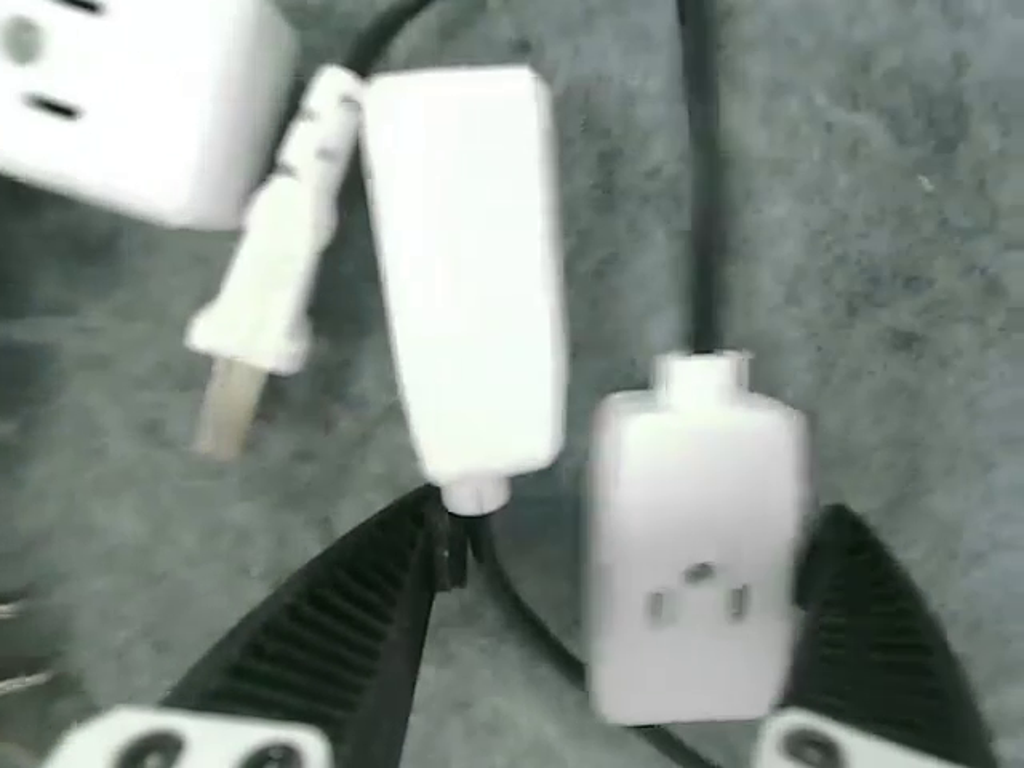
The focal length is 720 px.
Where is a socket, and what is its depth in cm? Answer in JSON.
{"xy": [696, 560], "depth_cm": 11.0}
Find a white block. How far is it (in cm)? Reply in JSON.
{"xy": [466, 264], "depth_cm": 9.4}
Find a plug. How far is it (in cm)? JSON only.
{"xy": [264, 306], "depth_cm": 9.7}
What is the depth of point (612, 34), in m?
0.106
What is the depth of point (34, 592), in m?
0.118
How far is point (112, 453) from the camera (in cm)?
11.5
